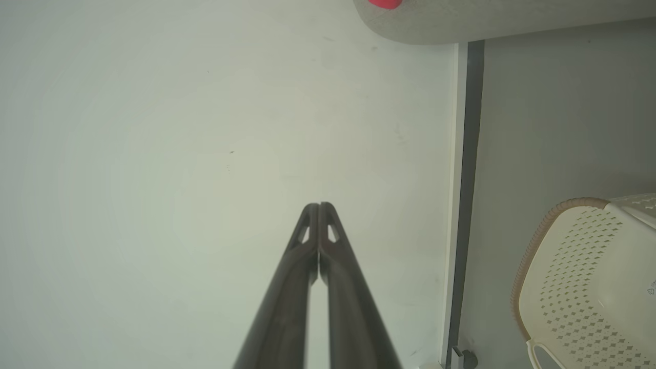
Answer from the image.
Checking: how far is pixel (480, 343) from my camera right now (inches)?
25.1in.
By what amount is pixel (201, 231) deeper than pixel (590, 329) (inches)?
7.4in.
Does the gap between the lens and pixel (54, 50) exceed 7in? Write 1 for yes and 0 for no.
1
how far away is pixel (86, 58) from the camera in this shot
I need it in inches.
16.5in.
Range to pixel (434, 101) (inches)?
22.1in.
